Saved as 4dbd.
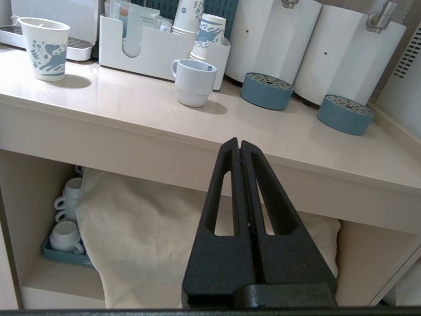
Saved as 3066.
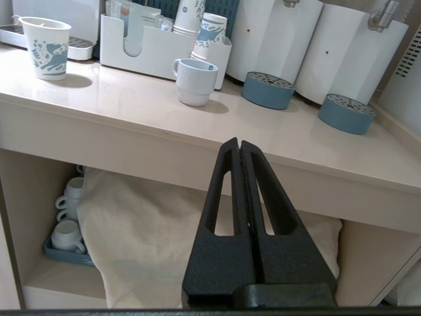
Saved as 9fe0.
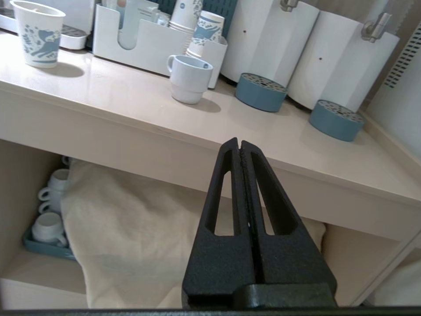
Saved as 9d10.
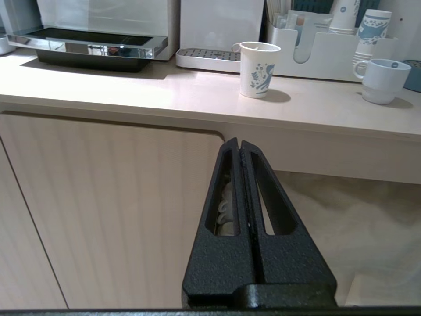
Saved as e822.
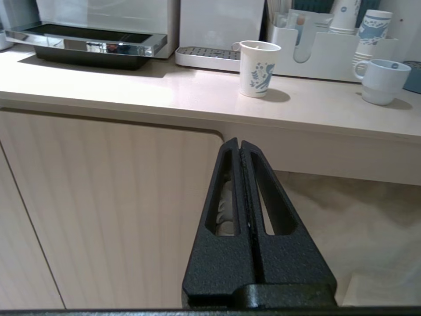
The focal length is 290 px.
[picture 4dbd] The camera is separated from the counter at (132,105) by 500 mm.
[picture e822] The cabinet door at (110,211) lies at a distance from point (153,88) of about 270 mm.
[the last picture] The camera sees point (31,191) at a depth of 586 mm.
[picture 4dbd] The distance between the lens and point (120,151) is 475 mm.
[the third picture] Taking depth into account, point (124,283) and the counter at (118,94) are 480 mm apart.
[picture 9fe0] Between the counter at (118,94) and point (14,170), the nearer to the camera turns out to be the counter at (118,94).
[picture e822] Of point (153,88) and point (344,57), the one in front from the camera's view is point (153,88).
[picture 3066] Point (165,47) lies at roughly 622 mm from the camera.
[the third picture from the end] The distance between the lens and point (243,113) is 612 mm.
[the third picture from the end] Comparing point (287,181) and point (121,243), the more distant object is point (121,243).
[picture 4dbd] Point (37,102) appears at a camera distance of 435 mm.
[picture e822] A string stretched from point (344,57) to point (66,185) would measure 655 mm.
